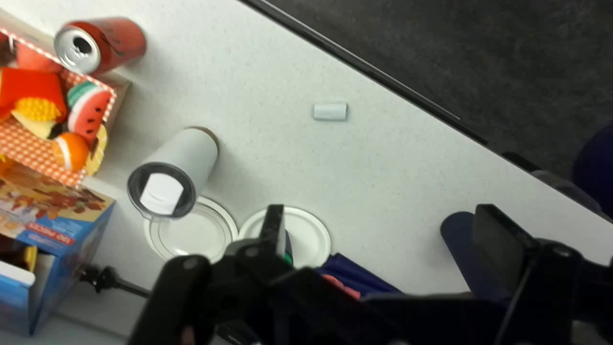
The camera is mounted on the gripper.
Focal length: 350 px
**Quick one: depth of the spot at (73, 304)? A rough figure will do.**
0.66 m

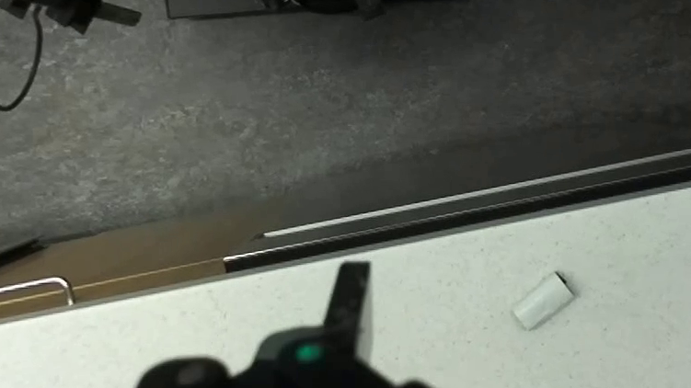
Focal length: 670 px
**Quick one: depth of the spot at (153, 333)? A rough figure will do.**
0.64 m

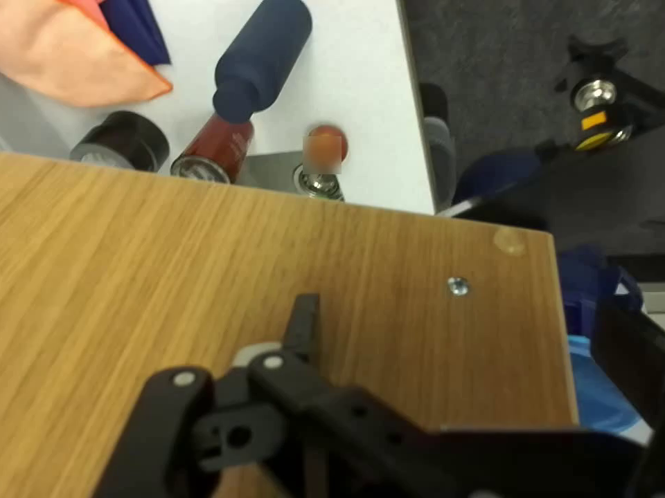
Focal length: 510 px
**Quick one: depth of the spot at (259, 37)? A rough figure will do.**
0.58 m

